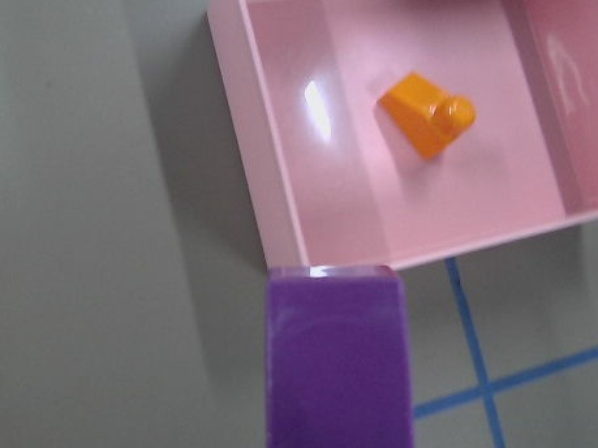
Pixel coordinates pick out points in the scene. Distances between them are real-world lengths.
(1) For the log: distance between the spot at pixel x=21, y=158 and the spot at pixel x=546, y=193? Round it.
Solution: 17 inches
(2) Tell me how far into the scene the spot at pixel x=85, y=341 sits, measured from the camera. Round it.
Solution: 16 inches
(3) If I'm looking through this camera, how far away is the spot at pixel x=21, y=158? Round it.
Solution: 16 inches
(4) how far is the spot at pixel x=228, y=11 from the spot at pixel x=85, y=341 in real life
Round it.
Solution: 9 inches
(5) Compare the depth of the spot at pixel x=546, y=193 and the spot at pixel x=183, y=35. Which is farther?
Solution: the spot at pixel x=546, y=193
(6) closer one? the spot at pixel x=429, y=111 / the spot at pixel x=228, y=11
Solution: the spot at pixel x=228, y=11
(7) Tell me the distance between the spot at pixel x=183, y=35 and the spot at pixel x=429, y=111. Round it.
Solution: 8 inches
